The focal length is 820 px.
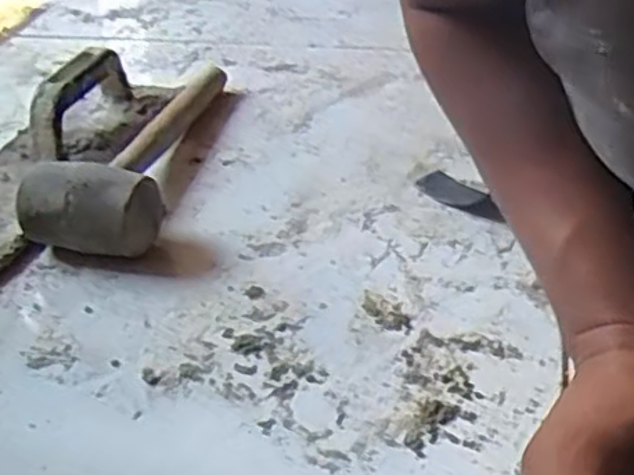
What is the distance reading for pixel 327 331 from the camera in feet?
1.694

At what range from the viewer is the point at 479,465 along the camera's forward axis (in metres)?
0.421

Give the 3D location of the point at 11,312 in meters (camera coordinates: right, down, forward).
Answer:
(-0.204, 0.050, 0.547)

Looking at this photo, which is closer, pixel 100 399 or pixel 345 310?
pixel 100 399

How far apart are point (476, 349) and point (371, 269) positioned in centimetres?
10.4

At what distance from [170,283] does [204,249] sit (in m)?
0.041

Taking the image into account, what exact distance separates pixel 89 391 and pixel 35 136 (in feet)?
0.920

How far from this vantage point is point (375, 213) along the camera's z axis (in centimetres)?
62.7

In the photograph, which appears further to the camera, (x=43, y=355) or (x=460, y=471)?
(x=43, y=355)

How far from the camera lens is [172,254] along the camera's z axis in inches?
23.50

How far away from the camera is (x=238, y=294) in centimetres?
55.0

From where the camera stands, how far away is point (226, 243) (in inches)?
23.74

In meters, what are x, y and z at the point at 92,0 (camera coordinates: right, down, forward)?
(-0.291, -0.305, 1.089)

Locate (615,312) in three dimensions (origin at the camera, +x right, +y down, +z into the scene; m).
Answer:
(0.129, 0.032, 0.351)

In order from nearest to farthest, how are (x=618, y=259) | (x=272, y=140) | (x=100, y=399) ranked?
(x=618, y=259) → (x=100, y=399) → (x=272, y=140)

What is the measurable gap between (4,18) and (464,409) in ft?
3.551

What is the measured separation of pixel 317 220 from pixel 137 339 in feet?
0.565

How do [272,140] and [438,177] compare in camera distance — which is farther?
[272,140]

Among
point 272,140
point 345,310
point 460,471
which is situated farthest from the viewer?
point 272,140

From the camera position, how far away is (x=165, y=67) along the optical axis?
0.881 metres

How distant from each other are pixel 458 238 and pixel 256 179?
0.181 meters

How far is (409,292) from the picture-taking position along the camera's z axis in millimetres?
544

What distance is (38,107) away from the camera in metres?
0.674
